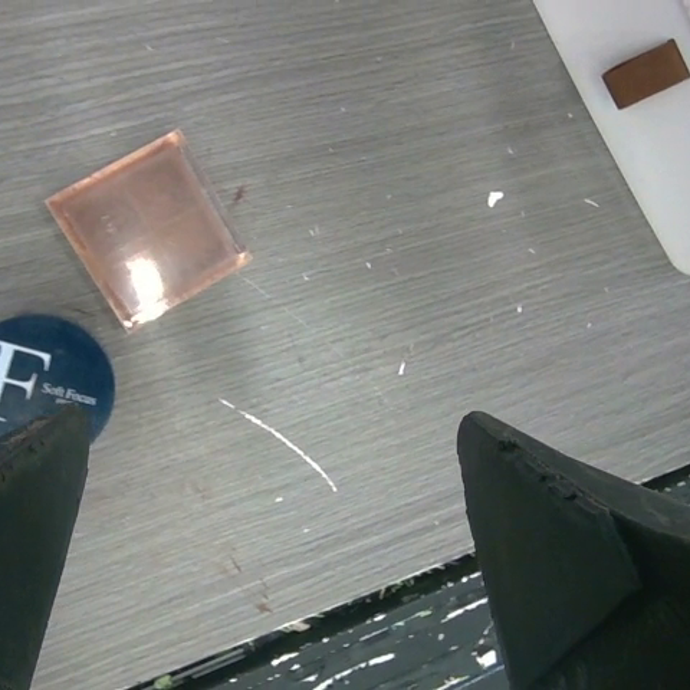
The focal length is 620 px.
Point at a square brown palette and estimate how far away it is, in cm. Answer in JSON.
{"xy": [140, 216], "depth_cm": 27.5}
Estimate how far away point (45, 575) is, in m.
0.122
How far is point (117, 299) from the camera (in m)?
0.279
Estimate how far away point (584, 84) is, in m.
0.343
